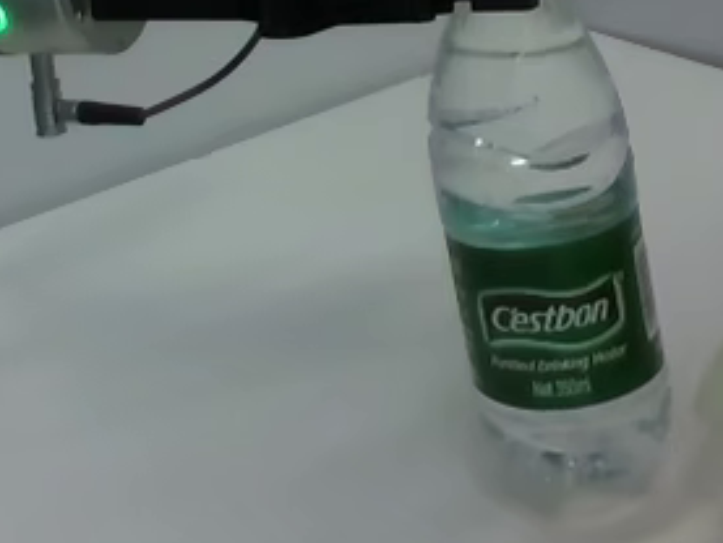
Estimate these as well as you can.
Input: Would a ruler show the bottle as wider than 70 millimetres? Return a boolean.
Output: false
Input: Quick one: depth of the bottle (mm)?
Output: roughly 446 millimetres
